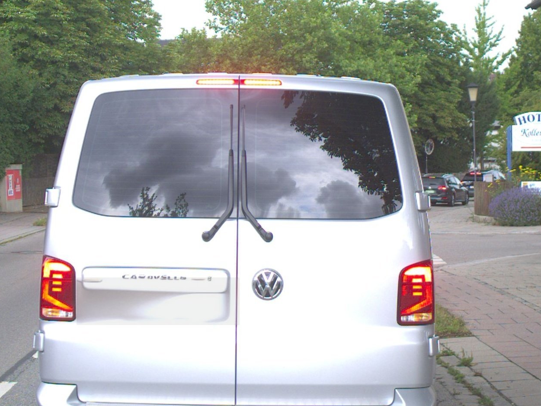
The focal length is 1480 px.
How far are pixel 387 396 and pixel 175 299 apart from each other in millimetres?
1003

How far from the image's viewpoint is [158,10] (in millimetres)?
54534

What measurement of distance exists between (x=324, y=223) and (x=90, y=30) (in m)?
45.0

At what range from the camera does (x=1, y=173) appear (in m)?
45.9

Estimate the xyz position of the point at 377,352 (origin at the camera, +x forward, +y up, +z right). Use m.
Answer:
(6.41, -0.64, 0.46)

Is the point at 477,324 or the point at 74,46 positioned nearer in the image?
the point at 477,324

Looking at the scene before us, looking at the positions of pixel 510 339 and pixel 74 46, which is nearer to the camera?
pixel 510 339

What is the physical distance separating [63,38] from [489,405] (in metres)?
41.8

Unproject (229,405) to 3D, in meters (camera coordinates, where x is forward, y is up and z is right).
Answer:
(6.36, -0.86, -0.18)

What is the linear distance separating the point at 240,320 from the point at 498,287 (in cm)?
1239

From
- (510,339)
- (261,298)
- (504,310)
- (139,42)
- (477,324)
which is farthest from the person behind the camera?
(139,42)

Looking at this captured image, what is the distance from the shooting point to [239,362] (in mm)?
6389

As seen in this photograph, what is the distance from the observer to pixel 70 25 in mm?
49878

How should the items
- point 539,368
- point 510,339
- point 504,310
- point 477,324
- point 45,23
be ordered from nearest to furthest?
point 539,368 → point 510,339 → point 477,324 → point 504,310 → point 45,23

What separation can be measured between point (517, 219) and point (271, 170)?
31.7 metres

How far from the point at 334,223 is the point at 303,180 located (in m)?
0.24

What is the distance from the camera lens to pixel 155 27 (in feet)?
174

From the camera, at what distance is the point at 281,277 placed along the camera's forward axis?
252 inches

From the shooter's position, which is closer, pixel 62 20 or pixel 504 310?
pixel 504 310

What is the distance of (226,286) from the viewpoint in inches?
251

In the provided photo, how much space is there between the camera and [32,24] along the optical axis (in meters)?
48.5

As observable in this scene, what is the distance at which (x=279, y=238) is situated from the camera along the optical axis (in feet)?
20.8

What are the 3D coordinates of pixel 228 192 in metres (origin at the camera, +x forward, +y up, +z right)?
(6.42, 0.05, -0.18)
